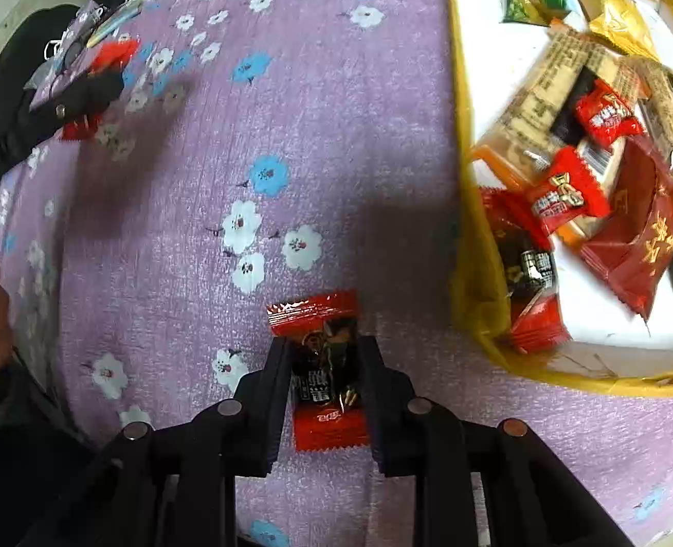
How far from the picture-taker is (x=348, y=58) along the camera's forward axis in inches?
6.38

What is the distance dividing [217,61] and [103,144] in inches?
4.92

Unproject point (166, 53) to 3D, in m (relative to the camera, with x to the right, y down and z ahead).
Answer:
(-0.154, -0.201, 0.207)

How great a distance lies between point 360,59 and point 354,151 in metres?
0.069

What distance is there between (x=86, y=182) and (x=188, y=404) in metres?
0.207

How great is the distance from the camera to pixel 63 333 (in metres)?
0.181

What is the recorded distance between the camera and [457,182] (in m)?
0.138

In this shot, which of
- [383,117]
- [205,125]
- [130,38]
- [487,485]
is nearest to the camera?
[487,485]

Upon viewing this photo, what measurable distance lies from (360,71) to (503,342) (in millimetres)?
163

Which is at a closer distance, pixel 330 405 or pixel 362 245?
pixel 330 405

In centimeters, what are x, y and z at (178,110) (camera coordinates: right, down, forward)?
(-11.4, -11.8, 18.7)

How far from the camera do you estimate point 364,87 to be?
0.156 meters

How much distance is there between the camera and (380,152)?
148mm

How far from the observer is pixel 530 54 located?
5.22 inches

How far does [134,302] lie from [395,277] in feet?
0.503

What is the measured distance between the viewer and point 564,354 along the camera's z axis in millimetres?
112

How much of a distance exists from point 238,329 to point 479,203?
12.7cm

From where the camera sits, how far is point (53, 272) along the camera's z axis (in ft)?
0.645

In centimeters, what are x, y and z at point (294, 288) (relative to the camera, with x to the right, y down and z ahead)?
(-1.9, 0.7, 14.6)

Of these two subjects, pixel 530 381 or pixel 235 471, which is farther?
pixel 530 381

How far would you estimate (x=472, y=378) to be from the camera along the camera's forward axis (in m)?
0.121

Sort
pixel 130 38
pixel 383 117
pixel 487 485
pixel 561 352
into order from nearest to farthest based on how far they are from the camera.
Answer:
pixel 487 485 → pixel 561 352 → pixel 383 117 → pixel 130 38
